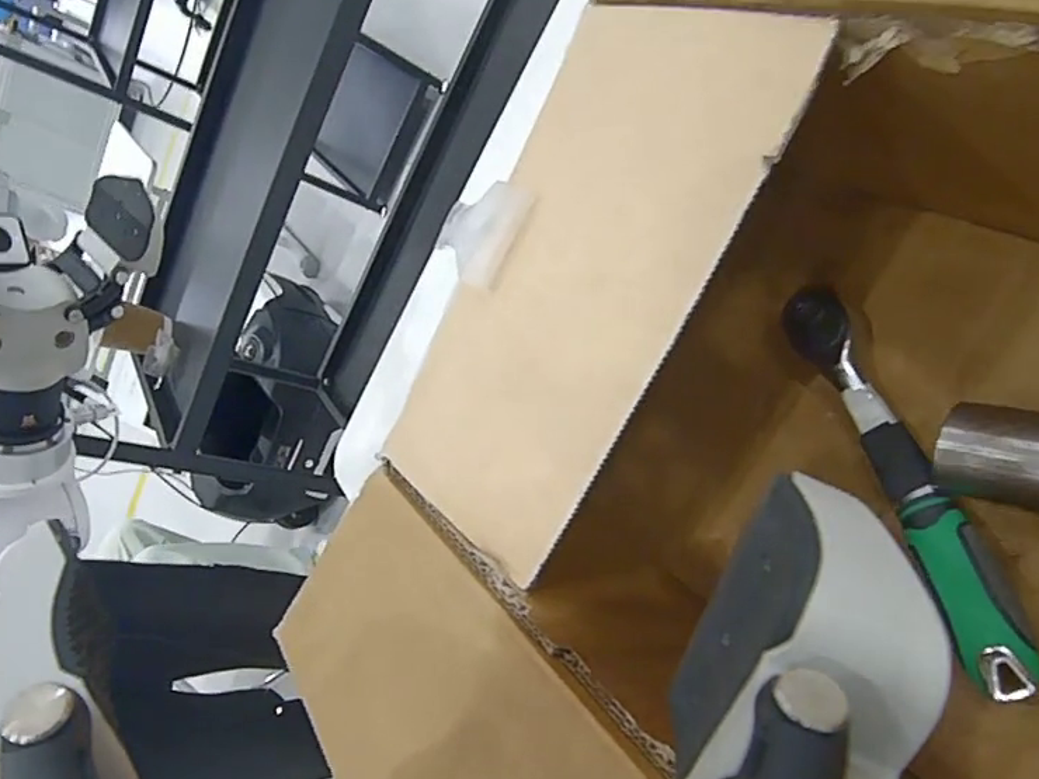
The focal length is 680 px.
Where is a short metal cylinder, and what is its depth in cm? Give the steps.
Pixel: (1022, 456)
Opposite edges: (1013, 506), (1028, 410)
Span in the image = sqrt((1028 - 1013)**2 + (506 - 410)**2) = 97 px
True span ~ 3.7 cm
Depth = focal length * true span / span in the image = 680 * 3.7 / 97 = 25.9 cm
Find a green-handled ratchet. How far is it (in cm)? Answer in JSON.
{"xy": [942, 542], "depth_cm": 27.0}
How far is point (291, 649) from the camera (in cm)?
37.0
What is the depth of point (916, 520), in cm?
28.1
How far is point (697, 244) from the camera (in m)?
0.232
